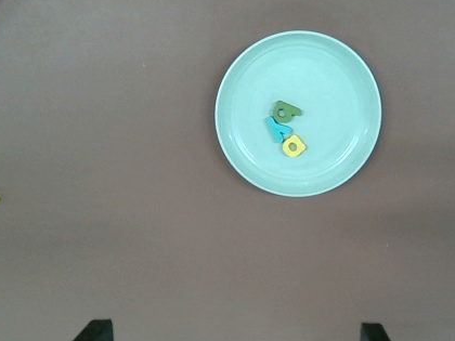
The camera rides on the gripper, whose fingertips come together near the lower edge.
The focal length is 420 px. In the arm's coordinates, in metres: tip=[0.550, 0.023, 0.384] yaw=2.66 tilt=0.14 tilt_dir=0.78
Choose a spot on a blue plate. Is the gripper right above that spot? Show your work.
Blue plate: at (307, 69)
Going straight down, the gripper lands at: (268, 153)
Gap right in the image ~ 0.048 m
Gap up in the image ~ 0.103 m
Image right, in the arm's axes = (cos(yaw), sin(yaw)) = (cos(2.66), sin(2.66)) = (-0.886, 0.463)
Image up, in the arm's axes = (-sin(yaw), cos(yaw)) = (-0.463, -0.886)
Move = gap right * image right + gap up * image up = 0.048 * (-0.886, 0.463) + 0.103 * (-0.463, -0.886) = (-0.090, -0.069) m
Target = tip + move = (0.550, 0.023) + (-0.090, -0.069) = (0.460, -0.046) m
Length of the move = sqrt((-0.090)**2 + (-0.069)**2) = 0.113 m
Lined up (within 0.02 m)? 0.113 >= 0.02, so no
